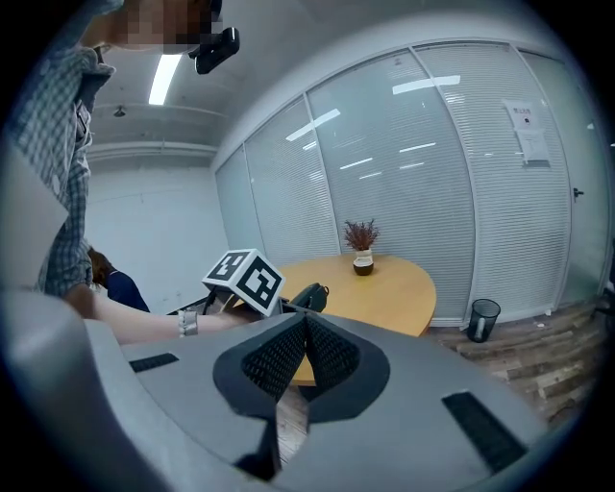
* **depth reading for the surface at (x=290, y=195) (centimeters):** 140
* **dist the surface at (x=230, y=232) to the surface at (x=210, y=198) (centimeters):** 73
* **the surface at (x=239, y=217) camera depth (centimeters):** 201
